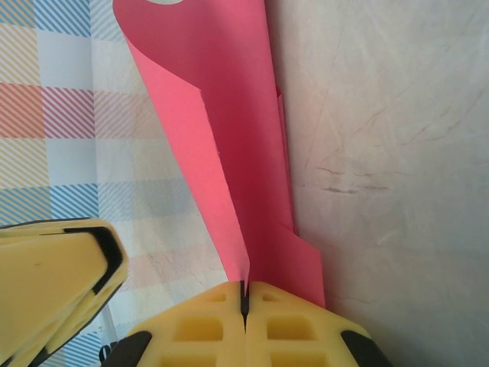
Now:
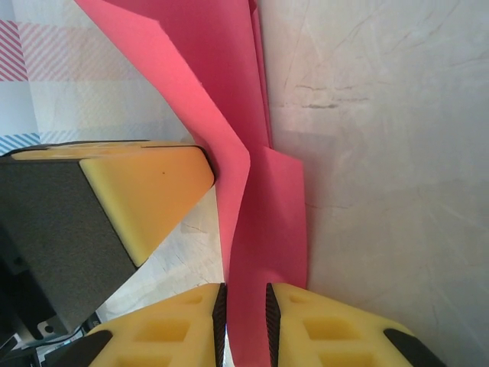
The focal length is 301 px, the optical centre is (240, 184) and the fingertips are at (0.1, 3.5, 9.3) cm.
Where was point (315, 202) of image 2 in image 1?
[337, 292]
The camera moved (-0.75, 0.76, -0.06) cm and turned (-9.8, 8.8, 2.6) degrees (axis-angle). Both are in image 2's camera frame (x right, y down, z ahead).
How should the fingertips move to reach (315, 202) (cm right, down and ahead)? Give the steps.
Match in image 1: (337, 292)
Lens distortion: small
Corrected for the turn = (337, 292) rotated by (9.8, -8.8, -2.6) degrees = (288, 231)
Parallax in y = 231 − 202 = 29 px
Pixels from centre = 231 − 184 = 47 px
Depth = (focal length × move down − pixels from centre × move ahead) / parallax = (301 × 0.76 − 47 × (-0.06)) / 29 = (228.76 − (-2.82)) / 29 = 231.58 / 29 = 8.0 cm
Right of the camera = (x − centre x) × depth / focal length = (315 − 240) × 8.0 / 301 = 2.0 cm
Down from the camera = (y − centre y) × depth / focal length = (202 − 184) × 8.0 / 301 = 0.5 cm
Offset = (right, down, depth) − fingertips = (2.0, 0.5, 8.0) − (0.1, 3.5, 9.3) = (1.9, -3.0, -1.3) cm
Is that point where the fingertips would close? no
